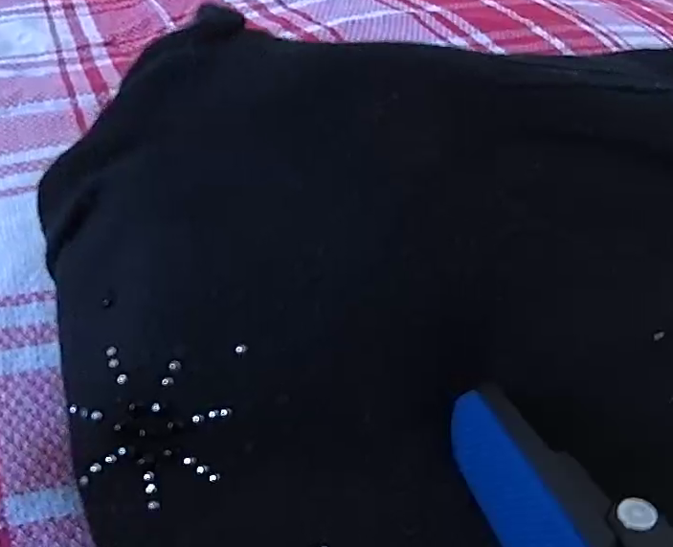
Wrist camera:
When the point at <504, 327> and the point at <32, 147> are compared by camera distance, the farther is the point at <32, 147>.
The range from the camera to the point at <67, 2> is 27.2cm.
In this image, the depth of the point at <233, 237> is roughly 12.2cm.
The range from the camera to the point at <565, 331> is 13.2cm.
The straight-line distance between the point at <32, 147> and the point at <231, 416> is 13.3cm.
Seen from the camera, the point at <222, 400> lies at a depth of 11.0cm.
